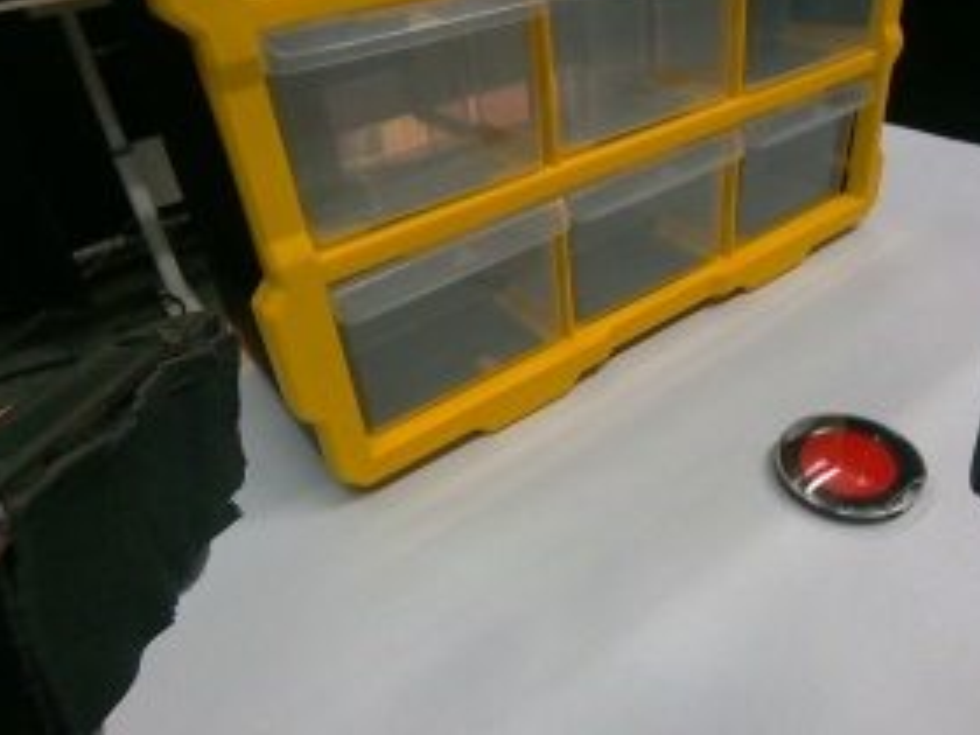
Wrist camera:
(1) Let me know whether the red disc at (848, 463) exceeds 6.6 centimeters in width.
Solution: No.
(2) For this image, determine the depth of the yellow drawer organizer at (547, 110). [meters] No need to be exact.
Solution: 0.33
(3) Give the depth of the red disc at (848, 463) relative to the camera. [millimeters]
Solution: 329
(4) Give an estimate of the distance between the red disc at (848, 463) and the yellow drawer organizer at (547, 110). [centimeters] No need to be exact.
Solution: 20
